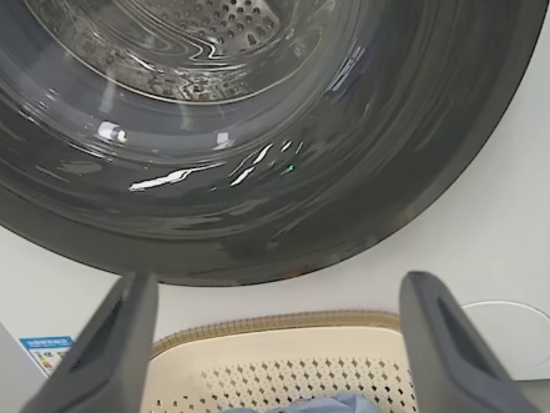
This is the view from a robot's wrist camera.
Q1. how far between the spot at column 458, row 245 and the spot at column 203, row 200
Give it in meters. Reply in plain English.
A1. A string stretched from the spot at column 458, row 245 to the spot at column 203, row 200 would measure 0.189 m.

Q2. From where this photo was taken, how far away is the spot at column 30, row 85? Give it in meters. Reply in plain English.
A2. Relative to the camera, the spot at column 30, row 85 sits at a depth of 0.434 m.

Q3. distance from camera to the spot at column 203, row 200? Give it in meters. Reply in plain English.
A3. By my estimate, the spot at column 203, row 200 is 0.414 m from the camera.

Q4. Find the depth of the spot at column 263, row 33. Give it in meters. Reply in plain English.
A4. The spot at column 263, row 33 has a depth from the camera of 0.424 m.

